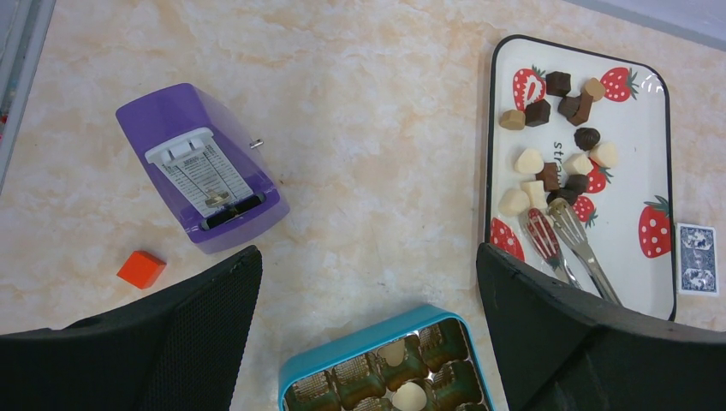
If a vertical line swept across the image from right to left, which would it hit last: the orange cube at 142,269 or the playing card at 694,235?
The orange cube
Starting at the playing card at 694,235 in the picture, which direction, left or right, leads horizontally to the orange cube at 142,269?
Left
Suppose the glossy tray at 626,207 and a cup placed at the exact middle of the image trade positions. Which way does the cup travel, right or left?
Right
